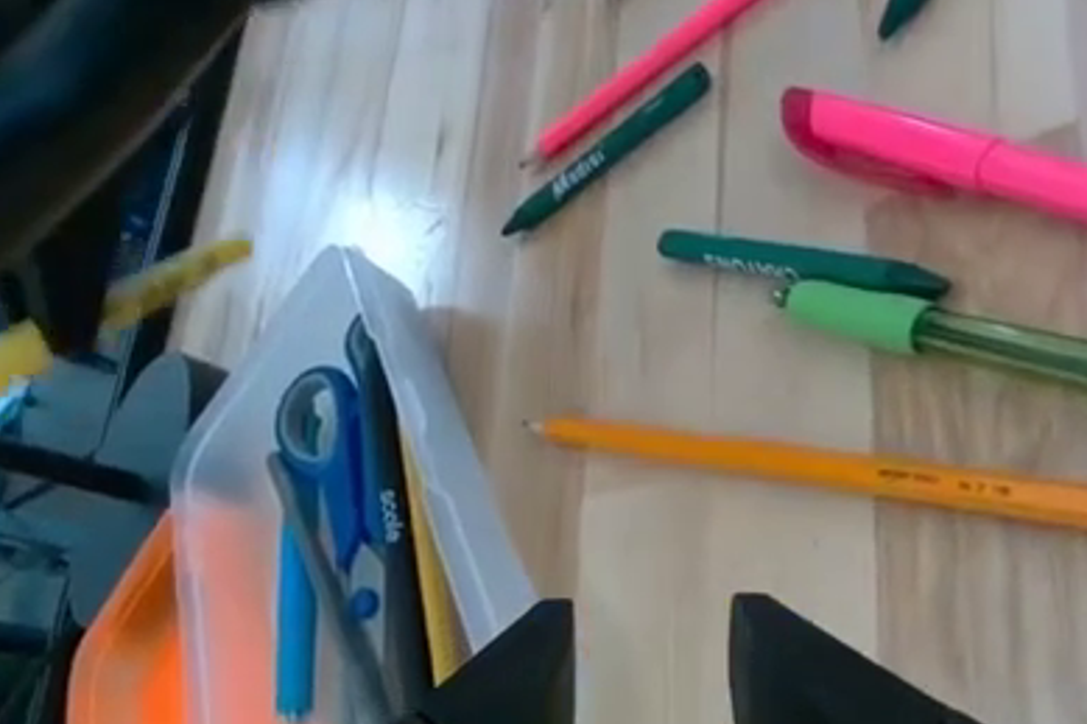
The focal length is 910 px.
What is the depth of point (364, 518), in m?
0.309
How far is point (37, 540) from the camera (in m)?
3.095
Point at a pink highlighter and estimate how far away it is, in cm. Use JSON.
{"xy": [892, 149], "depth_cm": 19.6}
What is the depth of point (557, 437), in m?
0.264
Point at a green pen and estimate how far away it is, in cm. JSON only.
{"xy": [688, 88], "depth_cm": 26.1}
